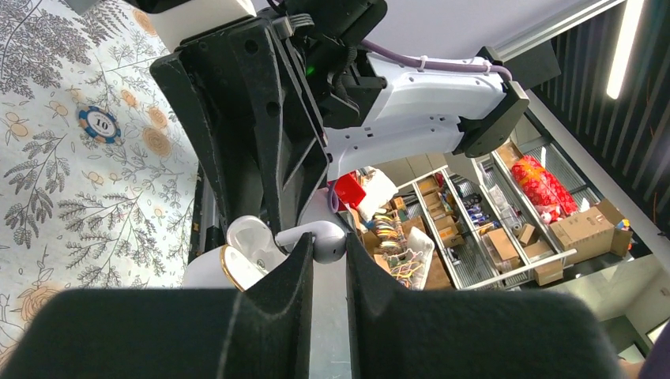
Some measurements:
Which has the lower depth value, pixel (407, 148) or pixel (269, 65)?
pixel (269, 65)
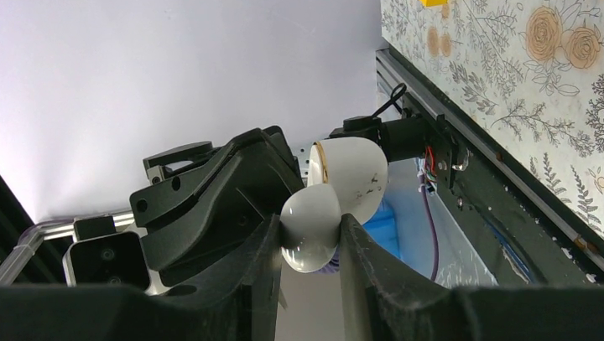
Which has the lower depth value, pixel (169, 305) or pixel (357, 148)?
pixel (169, 305)
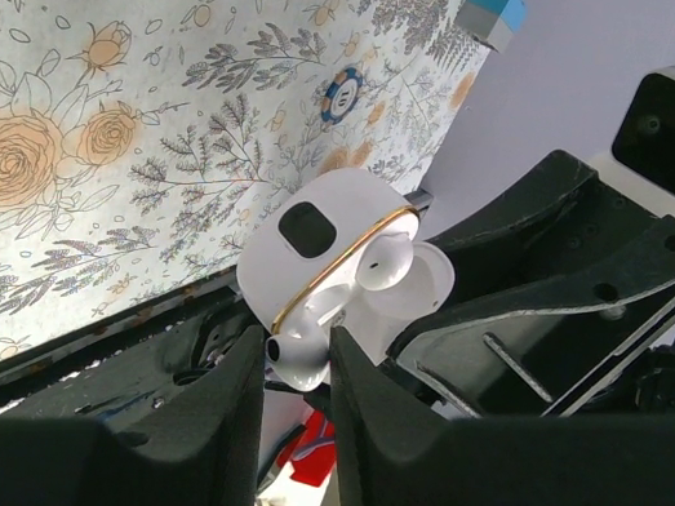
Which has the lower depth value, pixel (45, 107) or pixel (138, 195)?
pixel (45, 107)
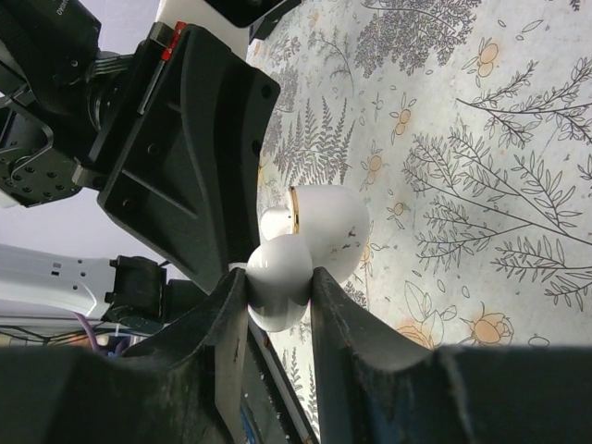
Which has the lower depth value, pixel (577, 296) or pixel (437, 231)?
pixel (577, 296)
